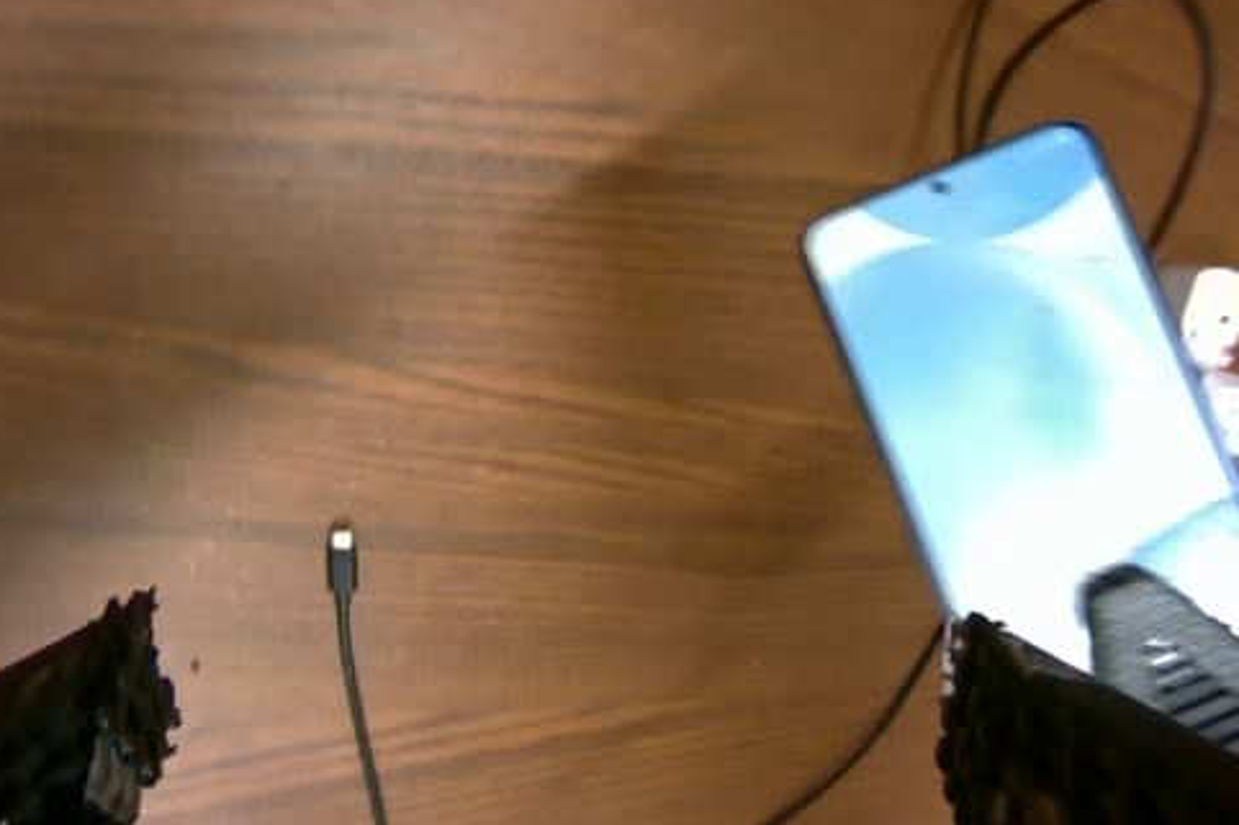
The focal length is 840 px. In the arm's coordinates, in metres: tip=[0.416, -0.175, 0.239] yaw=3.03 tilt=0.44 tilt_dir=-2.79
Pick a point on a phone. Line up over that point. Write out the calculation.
Phone: pixel (1065, 471)
Spot straight below the gripper: (309, 298)
Offset right in the picture ≈ 0.158 m
Offset up in the picture ≈ -0.021 m
Picture right, in the arm's axes = (cos(yaw), sin(yaw)) = (cos(3.03), sin(3.03)) = (-0.994, 0.111)
Picture up, in the arm's axes = (-sin(yaw), cos(yaw)) = (-0.111, -0.994)
Move = offset right * picture right + offset up * picture up = 0.158 * (-0.994, 0.111) + (-0.021) * (-0.111, -0.994) = (-0.155, 0.038) m
Target = tip + move = (0.416, -0.175) + (-0.155, 0.038) = (0.261, -0.137) m
Distance to move = sqrt((-0.155)^2 + 0.038^2) = 0.160 m
Lined up before the move (within 0.02 m)? 0.160 >= 0.02, so no
